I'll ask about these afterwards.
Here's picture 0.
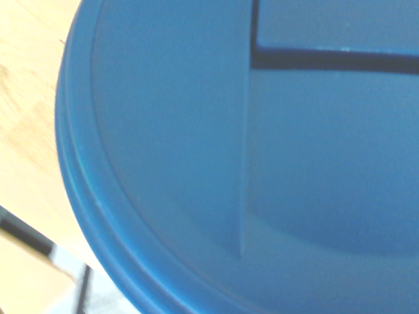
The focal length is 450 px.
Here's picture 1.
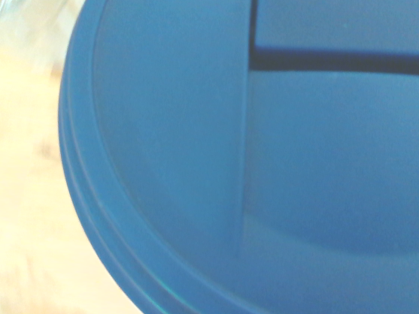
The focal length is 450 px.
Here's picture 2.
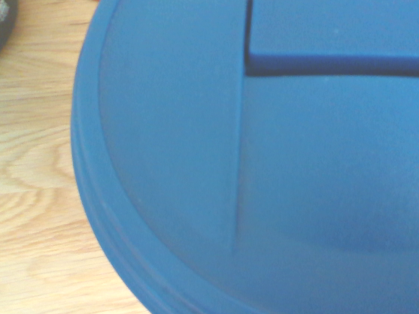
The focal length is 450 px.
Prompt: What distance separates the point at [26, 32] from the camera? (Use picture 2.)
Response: 38.6 centimetres

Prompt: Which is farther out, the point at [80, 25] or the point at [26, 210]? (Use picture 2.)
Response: the point at [80, 25]

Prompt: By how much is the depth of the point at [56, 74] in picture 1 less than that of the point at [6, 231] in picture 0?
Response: 23.3 centimetres

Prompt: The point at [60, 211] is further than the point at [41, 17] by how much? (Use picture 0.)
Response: 6.8 centimetres

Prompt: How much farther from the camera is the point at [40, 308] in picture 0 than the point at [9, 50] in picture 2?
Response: 25.3 centimetres

